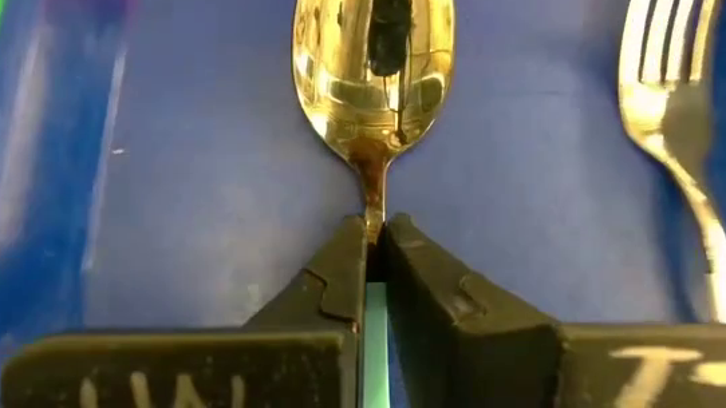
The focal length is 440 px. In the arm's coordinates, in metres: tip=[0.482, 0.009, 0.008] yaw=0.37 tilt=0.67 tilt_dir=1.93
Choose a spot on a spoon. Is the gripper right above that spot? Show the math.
Spoon: pixel (375, 35)
Where the gripper would land: (383, 242)
Gap right in the picture ≈ -0.002 m
Gap up in the picture ≈ 0.048 m
Picture right, in the arm's axes = (cos(yaw), sin(yaw)) = (cos(0.37), sin(0.37)) = (0.932, 0.362)
Picture up, in the arm's axes = (-sin(yaw), cos(yaw)) = (-0.362, 0.932)
Move = gap right * picture right + gap up * picture up = -0.002 * (0.932, 0.362) + 0.048 * (-0.362, 0.932) = (-0.019, 0.044) m
Target = tip + move = (0.482, 0.009) + (-0.019, 0.044) = (0.463, 0.053) m
Distance to move = sqrt((-0.019)^2 + 0.044^2) = 0.048 m
Lined up (within 0.02 m)? 0.048 >= 0.02, so no
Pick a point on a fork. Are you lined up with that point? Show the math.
Fork: pixel (679, 74)
Where the gripper would land: (383, 242)
Gap right in the picture ≈ 0.085 m
Gap up in the picture ≈ 0.047 m
Picture right, in the arm's axes = (cos(yaw), sin(yaw)) = (cos(0.37), sin(0.37)) = (0.932, 0.362)
Picture up, in the arm's axes = (-sin(yaw), cos(yaw)) = (-0.362, 0.932)
Move = gap right * picture right + gap up * picture up = 0.085 * (0.932, 0.362) + 0.047 * (-0.362, 0.932) = (0.062, 0.075) m
Target = tip + move = (0.482, 0.009) + (0.062, 0.075) = (0.544, 0.084) m
Distance to move = sqrt(0.062^2 + 0.075^2) = 0.097 m
Lined up (within 0.02 m)? 0.097 >= 0.02, so no
